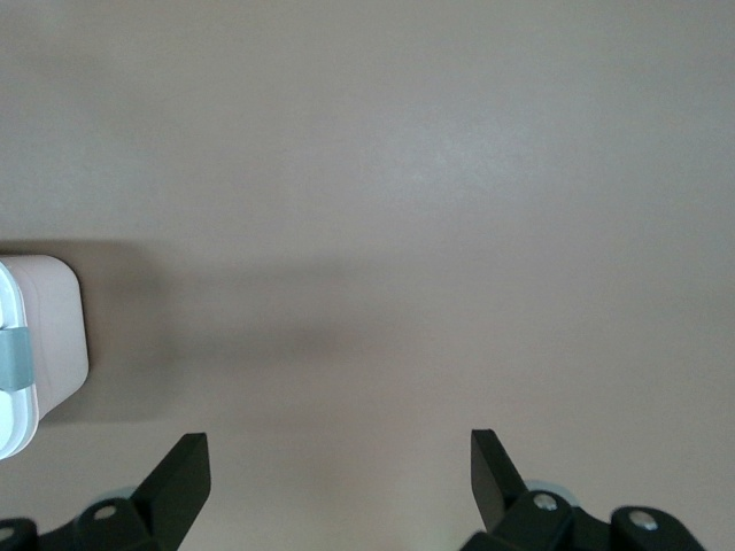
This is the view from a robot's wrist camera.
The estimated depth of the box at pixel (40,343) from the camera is 498 millimetres.
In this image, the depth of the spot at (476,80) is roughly 545 millimetres.
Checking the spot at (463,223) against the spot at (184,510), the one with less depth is the spot at (184,510).
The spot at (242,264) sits 591 millimetres from the camera.
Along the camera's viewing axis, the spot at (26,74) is 559 millimetres out.
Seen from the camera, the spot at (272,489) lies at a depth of 643 millimetres.
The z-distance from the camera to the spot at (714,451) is 614 millimetres.
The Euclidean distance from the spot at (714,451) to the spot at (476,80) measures 603 millimetres.
